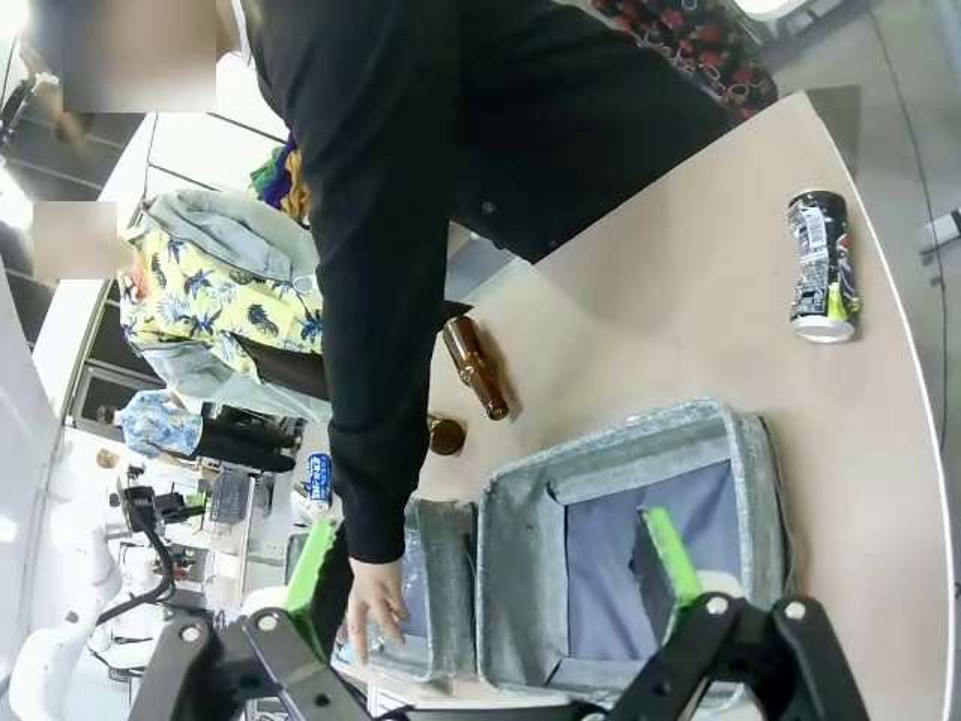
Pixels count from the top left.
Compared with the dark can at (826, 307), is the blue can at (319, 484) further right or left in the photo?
left
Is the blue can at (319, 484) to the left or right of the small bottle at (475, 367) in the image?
left
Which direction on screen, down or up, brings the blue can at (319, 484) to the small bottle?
up
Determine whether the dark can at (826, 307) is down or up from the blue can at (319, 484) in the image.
up
